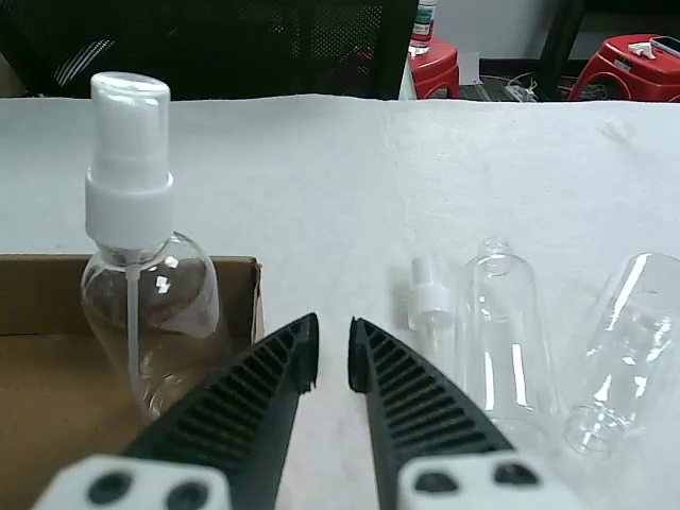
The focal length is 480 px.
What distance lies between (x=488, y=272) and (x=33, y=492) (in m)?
0.243

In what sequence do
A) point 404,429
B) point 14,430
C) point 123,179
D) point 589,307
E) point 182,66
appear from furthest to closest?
point 182,66 > point 589,307 > point 14,430 > point 123,179 > point 404,429

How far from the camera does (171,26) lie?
0.524m

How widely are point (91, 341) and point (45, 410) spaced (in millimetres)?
37

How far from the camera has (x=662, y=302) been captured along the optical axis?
0.275 meters

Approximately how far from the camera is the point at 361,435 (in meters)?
0.211

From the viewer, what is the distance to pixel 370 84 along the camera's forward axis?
0.576 meters

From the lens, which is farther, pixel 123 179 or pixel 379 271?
pixel 379 271

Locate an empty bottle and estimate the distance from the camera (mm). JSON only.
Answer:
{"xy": [504, 334], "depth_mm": 253}

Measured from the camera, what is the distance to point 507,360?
242 mm

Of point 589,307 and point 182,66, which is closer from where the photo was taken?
point 589,307

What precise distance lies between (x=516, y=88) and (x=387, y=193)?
1.963 metres

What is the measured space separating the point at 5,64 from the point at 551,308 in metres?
0.651

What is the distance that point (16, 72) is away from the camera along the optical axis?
56.5cm

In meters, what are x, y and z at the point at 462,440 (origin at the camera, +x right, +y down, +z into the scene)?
(0.020, 0.033, 0.085)

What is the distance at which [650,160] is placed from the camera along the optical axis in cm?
37.8

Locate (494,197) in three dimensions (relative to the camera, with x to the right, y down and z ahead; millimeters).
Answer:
(102, -41, 336)

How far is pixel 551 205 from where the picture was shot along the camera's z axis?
332 millimetres
